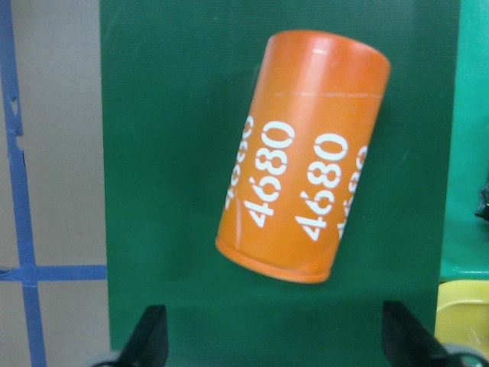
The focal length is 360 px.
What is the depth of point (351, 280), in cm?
15.9
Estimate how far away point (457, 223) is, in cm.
23.1
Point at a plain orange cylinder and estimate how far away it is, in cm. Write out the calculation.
Pixel: (322, 84)
Endpoints: (266, 274), (335, 34)
Apparent span = sqrt((335 - 266)^2 + (274 - 34)^2) = 250 px
Physical span: about 8.4 cm
Depth = focal length * physical span / apparent span = 360 * 8.4 / 250 = 12.1 cm
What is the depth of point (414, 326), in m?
0.122
